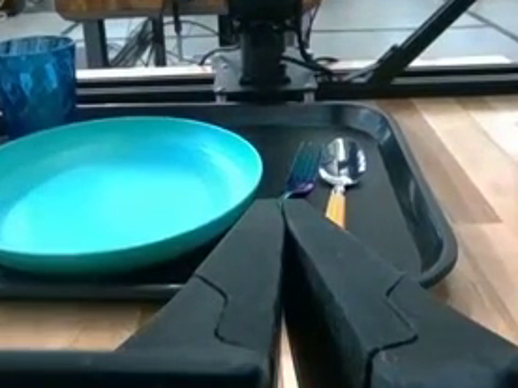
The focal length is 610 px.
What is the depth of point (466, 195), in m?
0.52
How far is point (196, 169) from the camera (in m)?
0.57
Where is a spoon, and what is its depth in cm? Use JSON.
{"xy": [338, 171], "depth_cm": 56.7}
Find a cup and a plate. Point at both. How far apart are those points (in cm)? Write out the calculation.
Cup: at (32, 87), depth: about 58.4 cm
Plate: at (106, 188), depth: about 55.0 cm
Difference across the image: about 12.1 cm
Depth difference = 58.4 - 55.0 = 3.4 cm
Distance = sqrt(difference across the image^2 + depth difference^2) = sqrt(12.1^2 + 3.4^2) = 12.6 cm
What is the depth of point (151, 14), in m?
1.78
